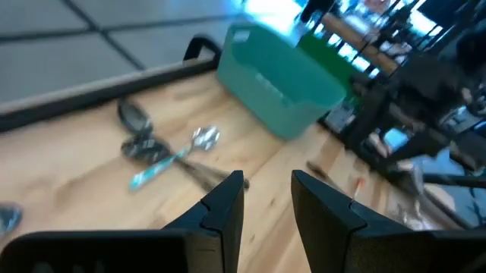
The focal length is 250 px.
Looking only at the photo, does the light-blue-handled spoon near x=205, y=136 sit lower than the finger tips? No.
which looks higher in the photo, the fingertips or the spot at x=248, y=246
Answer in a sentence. The fingertips are higher in the photo.
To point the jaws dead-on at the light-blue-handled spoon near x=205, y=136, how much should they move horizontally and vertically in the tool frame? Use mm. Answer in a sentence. The gripper should go 79 millimetres to the left and 83 millimetres down.
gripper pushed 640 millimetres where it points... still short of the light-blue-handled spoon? no
